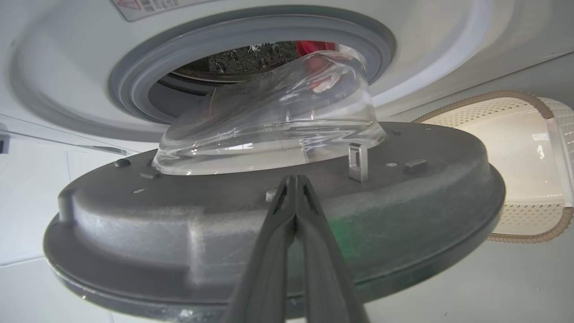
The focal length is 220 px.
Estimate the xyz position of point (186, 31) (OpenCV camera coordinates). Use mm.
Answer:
(-69, -102, 149)

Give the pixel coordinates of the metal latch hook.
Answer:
(357, 162)

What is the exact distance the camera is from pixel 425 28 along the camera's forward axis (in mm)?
166

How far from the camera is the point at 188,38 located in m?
0.153

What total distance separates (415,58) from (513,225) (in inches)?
14.45

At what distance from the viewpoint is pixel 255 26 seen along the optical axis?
0.149 m

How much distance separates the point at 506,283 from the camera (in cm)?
38.1

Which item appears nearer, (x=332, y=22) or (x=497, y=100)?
(x=332, y=22)

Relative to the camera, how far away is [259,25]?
0.488 ft

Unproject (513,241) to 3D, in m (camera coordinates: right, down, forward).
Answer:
(0.385, 0.107, 0.354)

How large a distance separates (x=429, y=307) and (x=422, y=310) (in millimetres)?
29

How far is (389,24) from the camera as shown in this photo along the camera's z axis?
0.163 meters

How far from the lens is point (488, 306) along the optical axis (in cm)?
41.2

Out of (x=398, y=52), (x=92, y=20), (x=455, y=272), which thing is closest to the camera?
(x=92, y=20)

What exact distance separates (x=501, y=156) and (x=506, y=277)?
222 mm

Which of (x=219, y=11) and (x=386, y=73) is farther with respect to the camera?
(x=386, y=73)

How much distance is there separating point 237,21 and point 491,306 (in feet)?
2.033

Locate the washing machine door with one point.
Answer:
(157,224)

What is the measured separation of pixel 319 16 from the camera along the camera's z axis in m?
0.150
